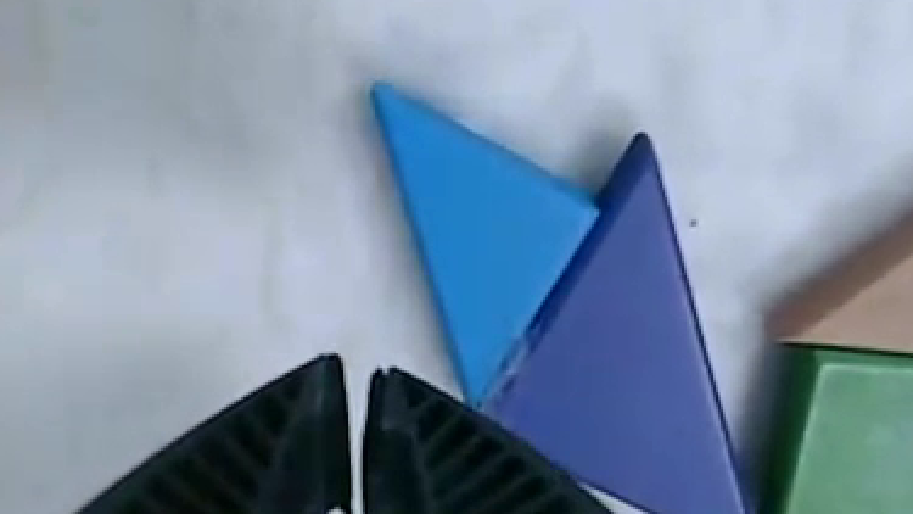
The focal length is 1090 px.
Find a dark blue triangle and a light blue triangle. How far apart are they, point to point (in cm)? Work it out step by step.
Dark blue triangle: pixel (609, 393), depth: about 14.9 cm
Light blue triangle: pixel (497, 222), depth: about 14.2 cm
Offset in the image plane: about 2.8 cm
Depth offset = 14.9 - 14.2 = 0.7 cm
Distance = sqrt(offset in the image plane^2 + depth offset^2) = sqrt(2.8^2 + 0.7^2) = 2.9 cm
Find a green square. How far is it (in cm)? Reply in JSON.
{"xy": [906, 461], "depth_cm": 15.2}
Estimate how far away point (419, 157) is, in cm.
14.0
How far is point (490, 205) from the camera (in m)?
0.14
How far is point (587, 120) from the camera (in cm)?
14.7
